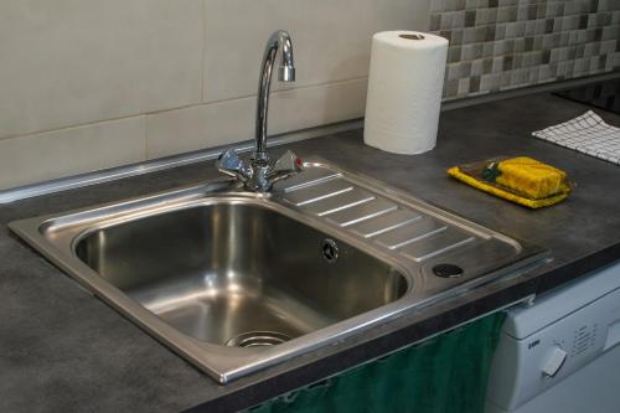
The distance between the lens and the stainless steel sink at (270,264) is 7.7 feet.
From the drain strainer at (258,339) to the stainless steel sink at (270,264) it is 0.4 feet.
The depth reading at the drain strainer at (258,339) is 7.5 feet.
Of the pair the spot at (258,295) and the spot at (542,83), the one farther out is the spot at (542,83).
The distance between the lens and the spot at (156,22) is 7.5 feet.
